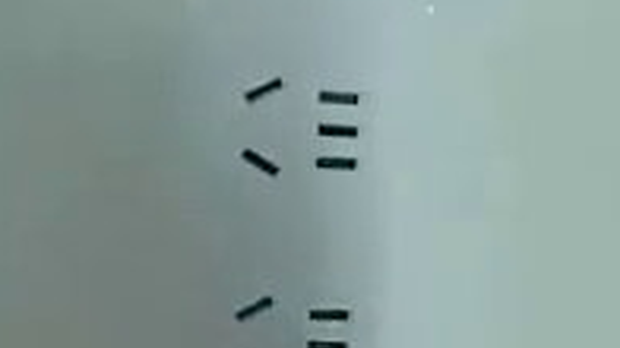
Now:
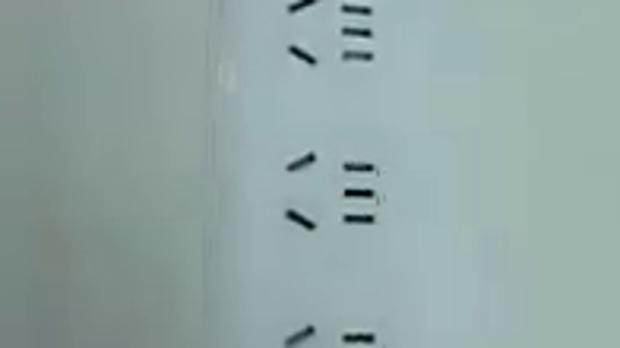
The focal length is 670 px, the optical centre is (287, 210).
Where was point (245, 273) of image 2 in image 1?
[188, 226]
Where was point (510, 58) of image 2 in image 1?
out of view
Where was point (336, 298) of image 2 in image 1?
[303, 263]
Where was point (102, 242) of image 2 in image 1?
[22, 183]
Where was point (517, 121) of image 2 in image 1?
[549, 49]
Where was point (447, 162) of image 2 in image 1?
[455, 96]
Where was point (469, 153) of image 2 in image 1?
[485, 85]
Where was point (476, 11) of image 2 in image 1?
out of view
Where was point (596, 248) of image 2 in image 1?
out of view
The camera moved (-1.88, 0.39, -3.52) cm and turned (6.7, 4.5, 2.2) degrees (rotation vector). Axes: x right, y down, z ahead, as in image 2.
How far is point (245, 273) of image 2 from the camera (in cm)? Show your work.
In image 1: (188, 226)
Lens distortion: small
With the camera's turn undone = (188, 226) rotated by (-6.7, -4.5, -2.2) degrees = (134, 311)
Parallax in x = 134 - 245 = -111 px
Pixels from centre = 134 - 287 = -153 px
Depth = (focal length * move right - pixels from centre * move ahead) / parallax = (670 * (-1.88) - (-153) * (-3.52)) / (-111) = (-1259.6 - 538.56) / (-111) = -1798.16 / (-111) = 16.2 cm
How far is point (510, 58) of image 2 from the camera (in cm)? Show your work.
In image 1: out of view, so can't triangulate
Depth: about 17.8 cm
